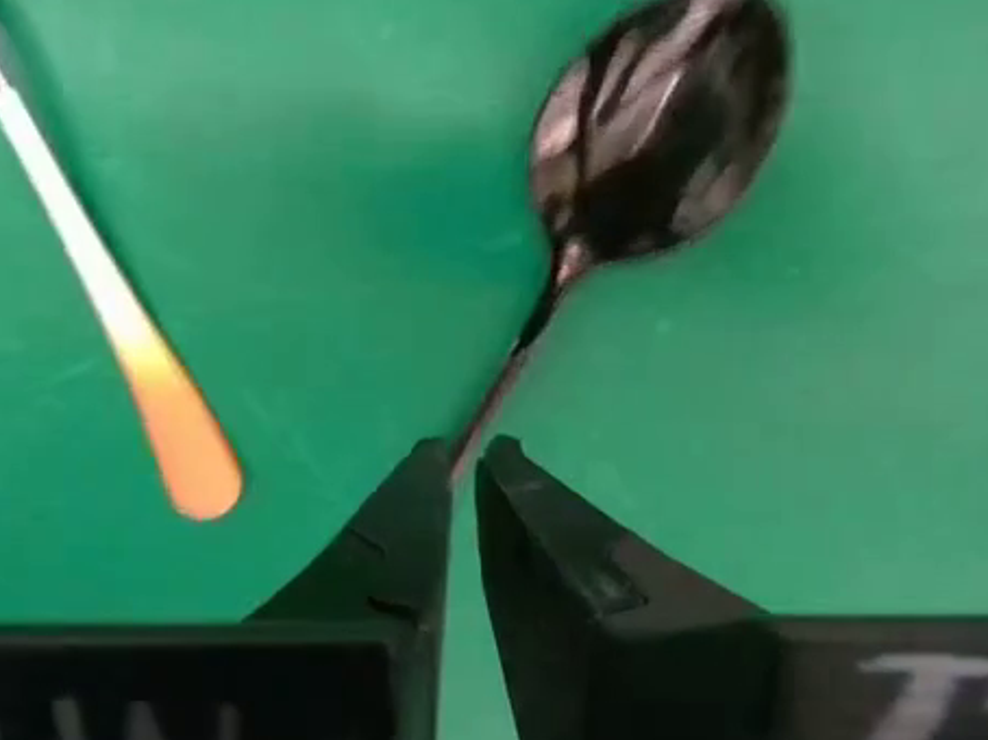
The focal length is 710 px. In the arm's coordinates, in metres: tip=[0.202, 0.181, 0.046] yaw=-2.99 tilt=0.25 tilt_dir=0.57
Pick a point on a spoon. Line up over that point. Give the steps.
Spoon: pixel (653, 103)
Going straight down, the gripper lands at: (521, 318)
Error right in the image ~ 0.022 m
Error up in the image ~ 0.050 m
Image right, in the arm's axes = (cos(yaw), sin(yaw)) = (cos(-2.99), sin(-2.99)) = (-0.989, -0.151)
Image up, in the arm's axes = (-sin(yaw), cos(yaw)) = (0.151, -0.989)
Move = error right * image right + error up * image up = 0.022 * (-0.989, -0.151) + 0.050 * (0.151, -0.989) = (-0.014, -0.053) m
Target = tip + move = (0.202, 0.181) + (-0.014, -0.053) = (0.188, 0.128) m
Distance to move = sqrt((-0.014)**2 + (-0.053)**2) = 0.055 m
Lined up before the move (within 0.02 m)? 0.055 >= 0.02, so no
